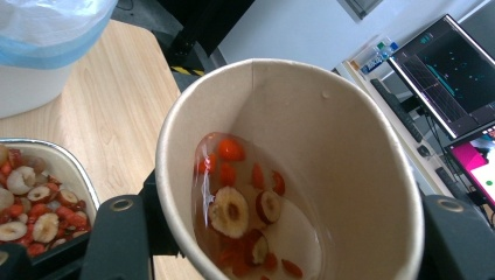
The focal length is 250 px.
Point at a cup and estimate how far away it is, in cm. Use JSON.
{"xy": [327, 134], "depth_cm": 10.6}
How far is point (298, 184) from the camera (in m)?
0.132
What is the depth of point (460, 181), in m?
1.414
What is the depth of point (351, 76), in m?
1.308
